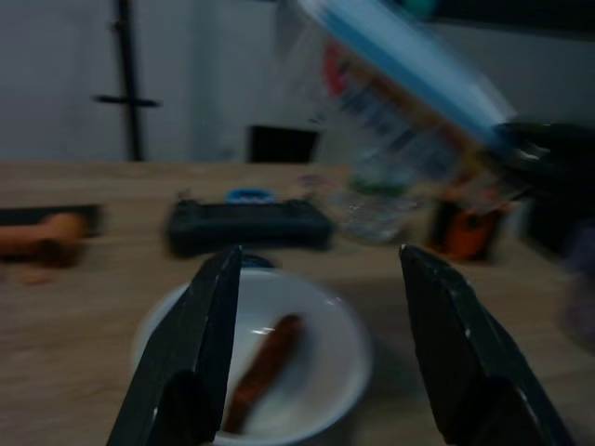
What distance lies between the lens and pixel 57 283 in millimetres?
345

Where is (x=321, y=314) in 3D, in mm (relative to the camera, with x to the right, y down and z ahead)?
(16, 74, 302)

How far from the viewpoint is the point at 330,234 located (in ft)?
1.549

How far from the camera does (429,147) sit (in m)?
0.230

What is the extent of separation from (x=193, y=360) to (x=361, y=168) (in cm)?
42.5

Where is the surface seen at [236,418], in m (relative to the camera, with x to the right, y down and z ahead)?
(-0.041, 0.124, 0.236)

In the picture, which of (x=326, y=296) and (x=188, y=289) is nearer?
(x=188, y=289)

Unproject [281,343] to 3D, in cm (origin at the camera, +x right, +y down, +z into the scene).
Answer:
(-1.5, 9.1, 28.4)

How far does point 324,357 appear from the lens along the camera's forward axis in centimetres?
28.3

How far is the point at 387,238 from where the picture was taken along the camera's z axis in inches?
19.27

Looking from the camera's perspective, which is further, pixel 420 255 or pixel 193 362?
pixel 420 255

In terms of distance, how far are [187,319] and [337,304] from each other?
0.233m

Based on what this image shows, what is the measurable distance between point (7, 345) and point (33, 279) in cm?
8.0

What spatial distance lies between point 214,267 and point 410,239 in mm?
456

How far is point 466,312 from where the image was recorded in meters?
0.076

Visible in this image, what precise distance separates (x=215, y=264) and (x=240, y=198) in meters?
0.457

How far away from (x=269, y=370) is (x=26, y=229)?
281 millimetres

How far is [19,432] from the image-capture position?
0.233m

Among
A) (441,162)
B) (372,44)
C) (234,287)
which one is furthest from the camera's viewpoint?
(441,162)

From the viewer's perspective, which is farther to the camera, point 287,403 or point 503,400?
point 287,403

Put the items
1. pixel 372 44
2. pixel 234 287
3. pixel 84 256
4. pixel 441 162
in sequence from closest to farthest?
pixel 234 287 → pixel 372 44 → pixel 441 162 → pixel 84 256

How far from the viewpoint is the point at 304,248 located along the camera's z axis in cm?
46.0

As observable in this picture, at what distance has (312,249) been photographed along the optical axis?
0.460 metres
